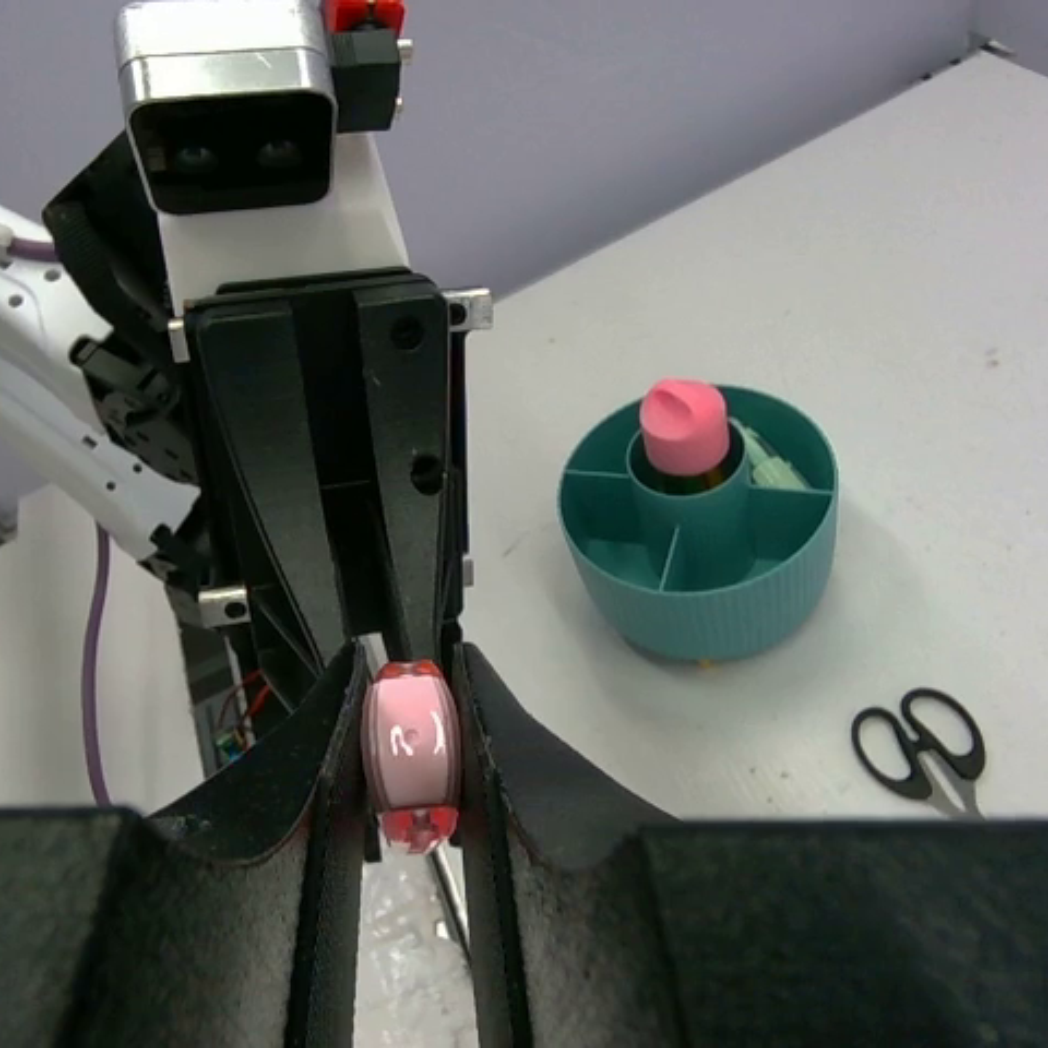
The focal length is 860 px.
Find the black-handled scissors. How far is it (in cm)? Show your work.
Location: (915, 741)
Edge pixels: (919, 688), (919, 800)
Apparent size = 800 - 688 = 112 px
True size: about 6.0 cm
Distance = focal length * true size / apparent size = 860 * 6.0 / 112 = 46.1 cm
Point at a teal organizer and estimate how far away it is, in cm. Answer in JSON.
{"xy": [706, 546], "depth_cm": 46.6}
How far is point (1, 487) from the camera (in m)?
0.801
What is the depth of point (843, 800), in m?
0.436
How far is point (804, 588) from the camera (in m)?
0.446
